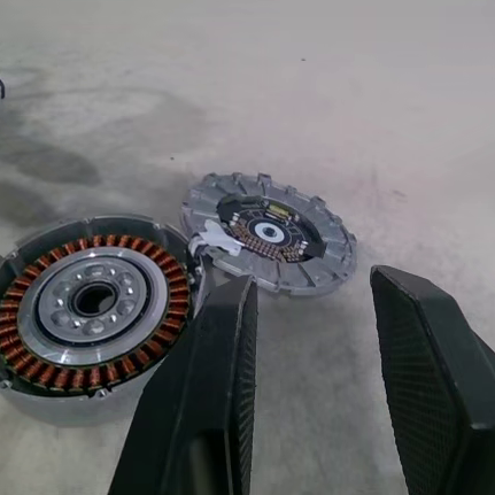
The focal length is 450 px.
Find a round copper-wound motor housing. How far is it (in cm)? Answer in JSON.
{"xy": [77, 314], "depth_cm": 14.8}
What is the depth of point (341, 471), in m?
0.143
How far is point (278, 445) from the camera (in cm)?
14.7
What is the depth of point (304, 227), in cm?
21.2
